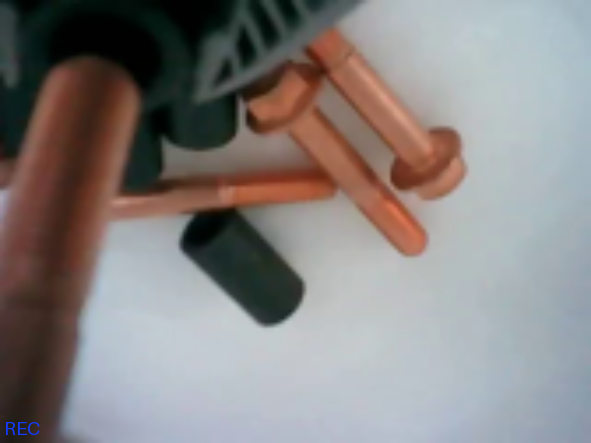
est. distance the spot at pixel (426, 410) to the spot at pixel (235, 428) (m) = 0.077
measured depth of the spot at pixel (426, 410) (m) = 0.171
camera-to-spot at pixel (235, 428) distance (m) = 0.166
